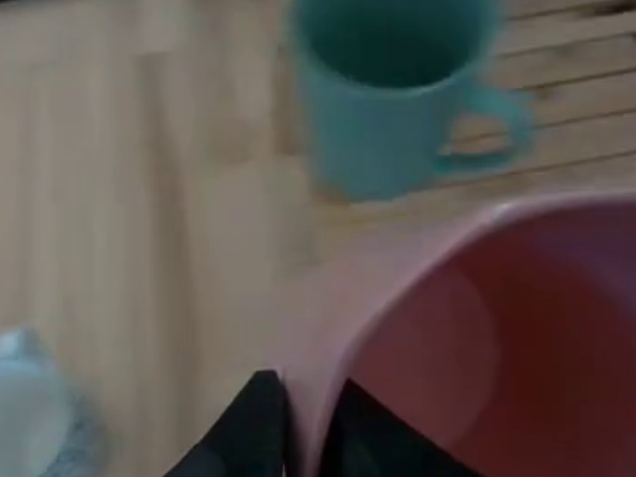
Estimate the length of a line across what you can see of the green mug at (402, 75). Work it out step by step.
Physical size: about 7.8 cm
Opposite edges: (301, 95), (487, 59)
Size in pixels = sqrt((487 - 301)^2 + (95 - 59)^2) = 189 px
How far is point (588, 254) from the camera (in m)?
0.124
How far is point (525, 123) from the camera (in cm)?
24.2
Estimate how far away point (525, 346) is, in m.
0.163
